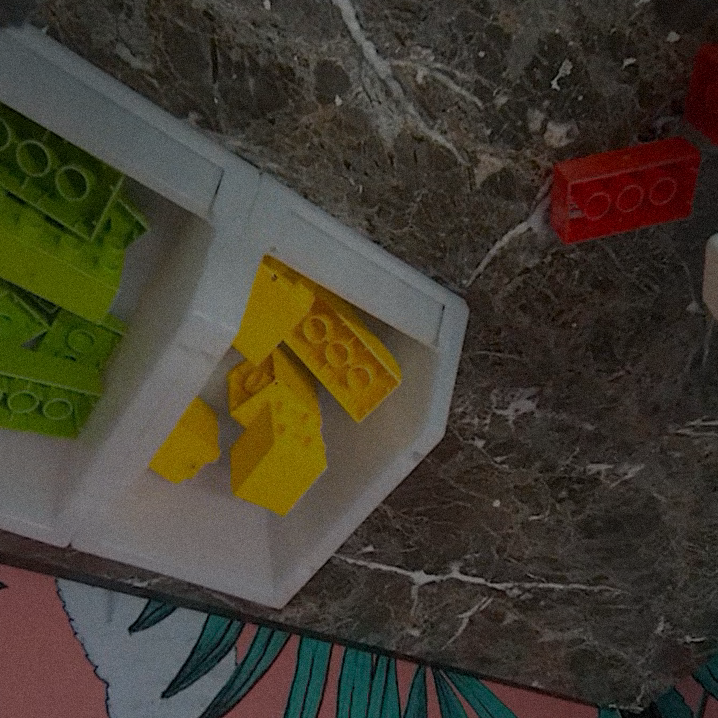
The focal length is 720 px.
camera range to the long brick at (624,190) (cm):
34
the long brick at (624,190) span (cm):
7
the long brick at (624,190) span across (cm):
4
